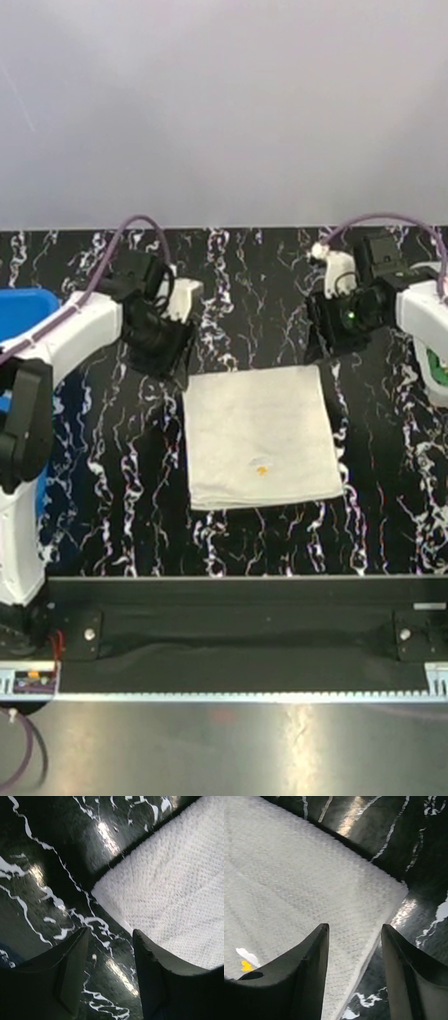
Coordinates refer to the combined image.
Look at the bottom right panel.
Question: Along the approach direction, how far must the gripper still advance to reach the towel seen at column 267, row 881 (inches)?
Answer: about 3.5 inches

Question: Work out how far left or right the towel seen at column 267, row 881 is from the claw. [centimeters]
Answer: 8.8 centimeters left

